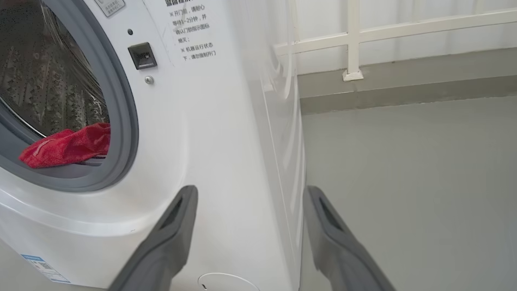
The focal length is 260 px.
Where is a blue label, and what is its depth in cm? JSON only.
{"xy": [43, 270], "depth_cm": 57.7}
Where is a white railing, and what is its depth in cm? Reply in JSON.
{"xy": [354, 19], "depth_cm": 87.7}
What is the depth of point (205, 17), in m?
0.196
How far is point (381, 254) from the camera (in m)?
0.495
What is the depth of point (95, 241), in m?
0.429
